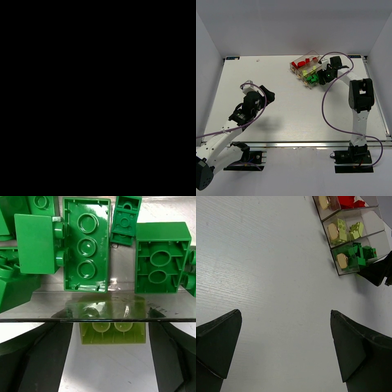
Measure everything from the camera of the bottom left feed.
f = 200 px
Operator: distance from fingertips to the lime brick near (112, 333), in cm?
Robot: 1.4 cm
